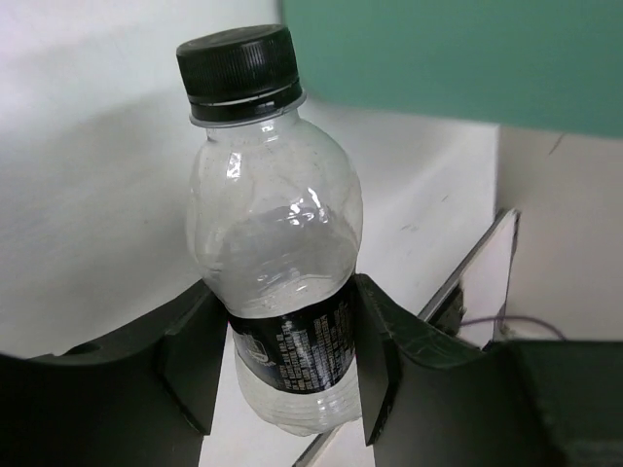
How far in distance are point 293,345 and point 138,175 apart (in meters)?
0.118

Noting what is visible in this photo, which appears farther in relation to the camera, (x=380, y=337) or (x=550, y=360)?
(x=380, y=337)

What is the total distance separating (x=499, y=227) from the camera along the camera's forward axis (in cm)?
61.3

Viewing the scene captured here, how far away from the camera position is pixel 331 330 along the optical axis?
0.126m

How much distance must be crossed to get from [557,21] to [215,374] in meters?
0.166

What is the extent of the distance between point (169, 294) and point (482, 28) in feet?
0.648

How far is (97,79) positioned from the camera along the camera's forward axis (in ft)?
0.527

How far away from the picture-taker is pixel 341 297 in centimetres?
12.5

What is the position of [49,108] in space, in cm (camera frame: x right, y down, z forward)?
(-10.2, -5.2, 15.1)

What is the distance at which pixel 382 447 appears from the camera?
8.0cm

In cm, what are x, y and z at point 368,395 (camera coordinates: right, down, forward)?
(1.7, 4.2, 10.0)

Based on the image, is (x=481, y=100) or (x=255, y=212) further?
(x=481, y=100)

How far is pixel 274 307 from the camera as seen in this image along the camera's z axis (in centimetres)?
11.6

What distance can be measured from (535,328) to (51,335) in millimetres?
824

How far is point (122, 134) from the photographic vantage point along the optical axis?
174 millimetres

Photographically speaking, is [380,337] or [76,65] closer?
[380,337]

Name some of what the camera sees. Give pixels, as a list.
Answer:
- clear plastic bottle (277,243)

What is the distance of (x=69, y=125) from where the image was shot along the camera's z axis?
0.158 meters
